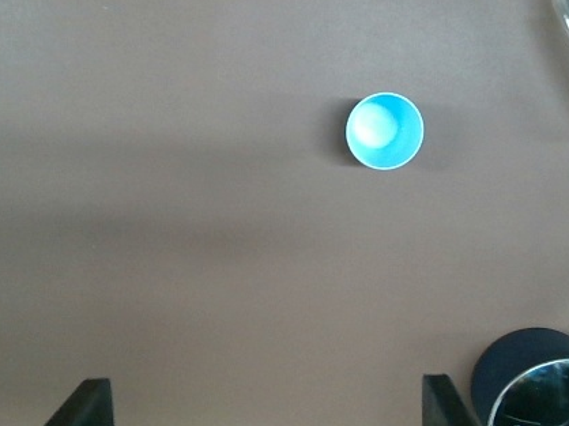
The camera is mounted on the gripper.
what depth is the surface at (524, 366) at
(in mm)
Close to 577 mm.
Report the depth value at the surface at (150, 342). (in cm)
67.3 cm from the camera.
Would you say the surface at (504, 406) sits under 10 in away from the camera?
No
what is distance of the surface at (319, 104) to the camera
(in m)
The depth is 0.594 m.
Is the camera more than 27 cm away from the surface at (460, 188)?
Yes
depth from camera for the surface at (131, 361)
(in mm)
Looks like 681 mm.
